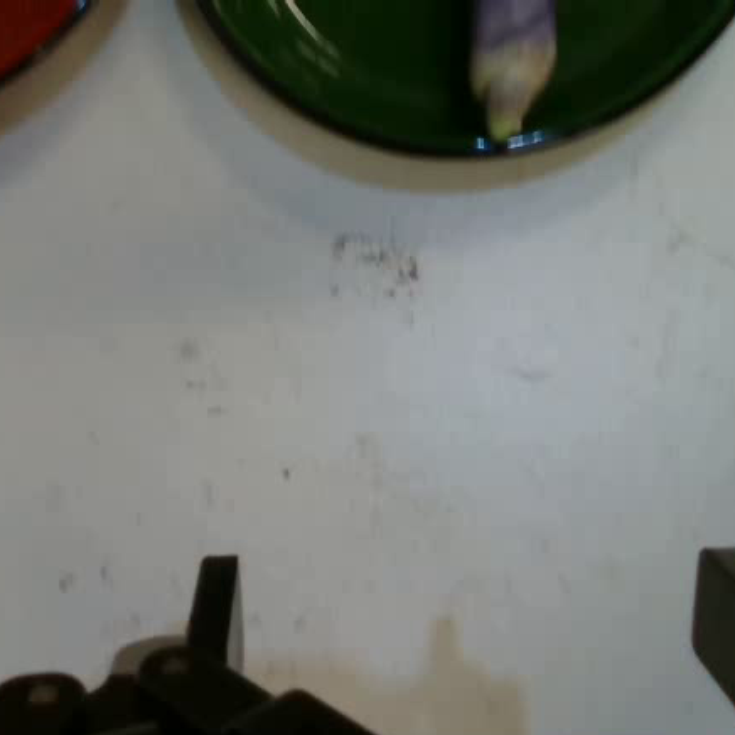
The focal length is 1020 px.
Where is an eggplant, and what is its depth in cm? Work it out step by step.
Pixel: (516, 46)
Endpoints: (471, 70), (552, 70)
Size in pixels = 552 - 471 = 81 px
Actual size ≈ 2.8 cm
Depth = focal length × actual size / size in pixels = 1020 × 2.8 / 81 = 35.3 cm
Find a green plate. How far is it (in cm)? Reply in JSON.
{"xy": [378, 68], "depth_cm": 40.1}
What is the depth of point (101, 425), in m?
0.402
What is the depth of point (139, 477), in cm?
39.9
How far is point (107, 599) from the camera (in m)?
0.396
